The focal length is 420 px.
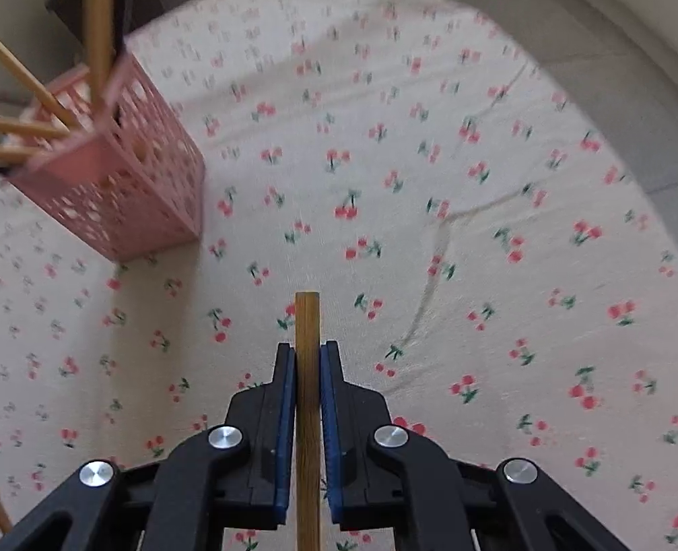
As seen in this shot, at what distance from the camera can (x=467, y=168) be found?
0.216 meters

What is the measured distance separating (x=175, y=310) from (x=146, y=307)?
22 millimetres

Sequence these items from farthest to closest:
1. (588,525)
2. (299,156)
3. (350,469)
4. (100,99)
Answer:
1. (299,156)
2. (100,99)
3. (350,469)
4. (588,525)

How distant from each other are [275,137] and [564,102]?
0.193 metres

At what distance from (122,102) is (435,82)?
0.635 ft

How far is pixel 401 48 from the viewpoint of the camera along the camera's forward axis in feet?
0.898

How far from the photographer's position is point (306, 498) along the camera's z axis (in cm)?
11.2

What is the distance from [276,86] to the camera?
0.276 m

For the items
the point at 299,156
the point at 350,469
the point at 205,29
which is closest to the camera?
the point at 350,469

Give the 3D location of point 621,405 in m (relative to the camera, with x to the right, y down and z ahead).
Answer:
(0.126, 0.058, 0.147)

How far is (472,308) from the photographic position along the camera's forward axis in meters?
0.183

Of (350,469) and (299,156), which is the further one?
(299,156)

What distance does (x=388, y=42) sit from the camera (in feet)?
0.922

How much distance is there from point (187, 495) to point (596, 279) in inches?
7.54

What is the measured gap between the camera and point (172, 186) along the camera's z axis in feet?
0.693

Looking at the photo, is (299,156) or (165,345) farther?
(299,156)

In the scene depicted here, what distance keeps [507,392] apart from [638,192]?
13.6cm

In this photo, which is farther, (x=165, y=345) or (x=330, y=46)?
(x=330, y=46)

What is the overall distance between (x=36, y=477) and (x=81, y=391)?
7.2 cm

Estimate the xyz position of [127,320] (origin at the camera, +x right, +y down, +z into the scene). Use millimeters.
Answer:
(-124, 28, 222)

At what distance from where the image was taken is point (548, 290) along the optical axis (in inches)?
6.99

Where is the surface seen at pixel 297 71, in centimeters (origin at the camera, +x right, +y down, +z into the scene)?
(-2.9, -14.9, 27.7)

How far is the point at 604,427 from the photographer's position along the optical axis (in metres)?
0.145
